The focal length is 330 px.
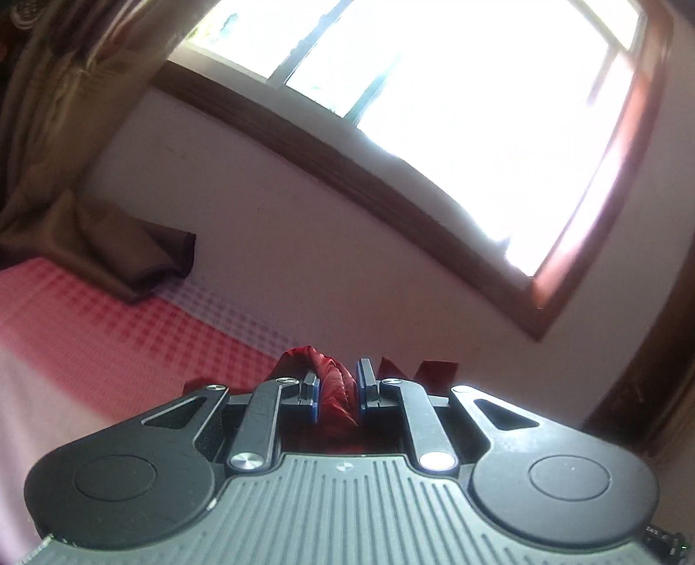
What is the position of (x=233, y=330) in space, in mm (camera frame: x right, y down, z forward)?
(-203, 68, 607)

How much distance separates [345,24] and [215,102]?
365 mm

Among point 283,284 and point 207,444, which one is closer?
point 207,444

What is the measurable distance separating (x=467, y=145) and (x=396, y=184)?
222 millimetres

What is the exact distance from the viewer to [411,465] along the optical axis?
2.38 inches

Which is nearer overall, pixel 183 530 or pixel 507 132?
pixel 183 530

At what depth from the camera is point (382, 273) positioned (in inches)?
26.04

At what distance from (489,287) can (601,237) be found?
0.399m

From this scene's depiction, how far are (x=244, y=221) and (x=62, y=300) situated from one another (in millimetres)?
376

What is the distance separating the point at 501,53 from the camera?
60.0cm

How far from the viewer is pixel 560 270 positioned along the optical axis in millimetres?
709

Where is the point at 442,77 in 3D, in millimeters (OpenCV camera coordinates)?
(245, -513, 622)

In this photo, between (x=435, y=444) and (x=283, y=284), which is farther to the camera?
(x=283, y=284)

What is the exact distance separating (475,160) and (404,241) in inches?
11.04

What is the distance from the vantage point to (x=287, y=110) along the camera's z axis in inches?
22.70

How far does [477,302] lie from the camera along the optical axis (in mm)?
693

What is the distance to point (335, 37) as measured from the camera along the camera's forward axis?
0.589 meters

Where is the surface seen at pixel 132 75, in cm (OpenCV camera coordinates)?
(-42.7, -45.5, 46.3)

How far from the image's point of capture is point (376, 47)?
601 millimetres

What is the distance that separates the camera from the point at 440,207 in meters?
0.650

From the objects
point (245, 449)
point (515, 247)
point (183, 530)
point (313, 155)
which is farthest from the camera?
point (515, 247)

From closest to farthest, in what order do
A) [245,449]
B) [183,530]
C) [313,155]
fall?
[183,530] → [245,449] → [313,155]

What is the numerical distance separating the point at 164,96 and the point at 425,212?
61.1 cm
